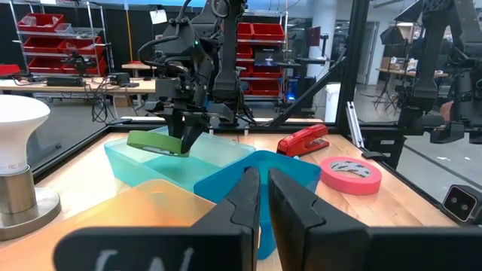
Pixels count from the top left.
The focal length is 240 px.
the green tape roll @ (154, 143) sideways correction: left: 16.4cm
